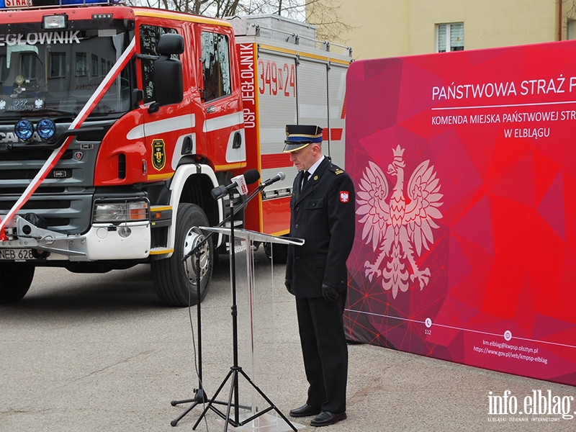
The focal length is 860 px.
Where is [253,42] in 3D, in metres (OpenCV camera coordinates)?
(-0.44, -2.22, 11.02)

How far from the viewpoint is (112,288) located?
11.2 m

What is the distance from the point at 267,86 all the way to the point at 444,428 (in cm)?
670

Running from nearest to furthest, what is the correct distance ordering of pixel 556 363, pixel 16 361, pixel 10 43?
pixel 556 363, pixel 16 361, pixel 10 43

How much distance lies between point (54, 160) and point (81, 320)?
5.81ft

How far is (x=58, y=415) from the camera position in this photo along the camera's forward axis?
5.93 m

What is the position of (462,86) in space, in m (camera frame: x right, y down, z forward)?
(1.36, -1.01, 6.74)

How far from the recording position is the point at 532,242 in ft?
21.2

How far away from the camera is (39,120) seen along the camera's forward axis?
8.63 m

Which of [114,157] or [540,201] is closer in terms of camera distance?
[540,201]

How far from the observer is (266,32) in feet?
38.4

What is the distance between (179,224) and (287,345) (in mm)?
2240

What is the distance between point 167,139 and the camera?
917 centimetres

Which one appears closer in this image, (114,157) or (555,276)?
(555,276)

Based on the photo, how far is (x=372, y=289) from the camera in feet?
24.7

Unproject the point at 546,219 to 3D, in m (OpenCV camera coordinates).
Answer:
(1.90, 0.03, 6.37)

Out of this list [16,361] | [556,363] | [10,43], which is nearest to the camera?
[556,363]

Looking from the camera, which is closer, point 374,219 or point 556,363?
point 556,363

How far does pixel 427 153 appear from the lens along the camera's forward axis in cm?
706

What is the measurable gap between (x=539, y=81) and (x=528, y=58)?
198mm

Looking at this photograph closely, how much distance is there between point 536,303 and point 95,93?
15.6 ft

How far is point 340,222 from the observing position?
5.46 metres

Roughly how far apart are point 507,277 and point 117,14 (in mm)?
4767
